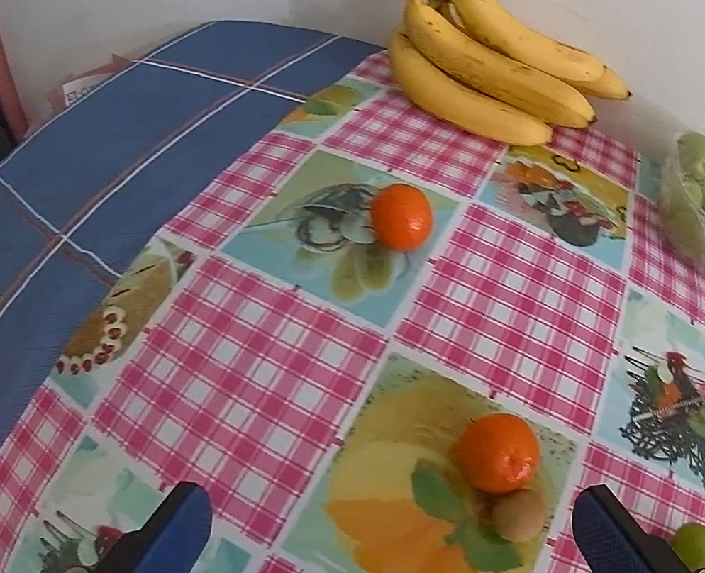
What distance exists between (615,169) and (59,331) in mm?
464

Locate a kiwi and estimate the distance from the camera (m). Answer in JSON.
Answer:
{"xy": [518, 515], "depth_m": 0.160}

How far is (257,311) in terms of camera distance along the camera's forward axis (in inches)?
9.44

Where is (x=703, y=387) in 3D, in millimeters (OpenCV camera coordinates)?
(236, 58, 218)

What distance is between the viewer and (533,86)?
0.983 ft

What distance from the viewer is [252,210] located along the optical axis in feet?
0.942

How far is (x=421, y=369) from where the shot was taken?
22.2cm

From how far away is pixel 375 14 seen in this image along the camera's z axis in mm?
429

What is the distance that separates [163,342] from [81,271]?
0.314 feet

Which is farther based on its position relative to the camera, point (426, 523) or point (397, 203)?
point (397, 203)

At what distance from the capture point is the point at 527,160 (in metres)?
0.335

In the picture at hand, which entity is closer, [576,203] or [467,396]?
[467,396]

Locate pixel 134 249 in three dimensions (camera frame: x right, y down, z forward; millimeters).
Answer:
(-146, -29, 268)

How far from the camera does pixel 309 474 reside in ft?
0.624

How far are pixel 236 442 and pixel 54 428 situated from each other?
0.114 metres

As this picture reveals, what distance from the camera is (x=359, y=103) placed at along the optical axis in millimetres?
368

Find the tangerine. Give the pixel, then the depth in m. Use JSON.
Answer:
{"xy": [496, 452], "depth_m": 0.168}

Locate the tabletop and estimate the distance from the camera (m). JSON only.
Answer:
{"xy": [267, 341], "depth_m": 0.230}

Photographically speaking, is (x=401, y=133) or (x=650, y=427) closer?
(x=650, y=427)

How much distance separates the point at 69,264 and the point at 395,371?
235 millimetres
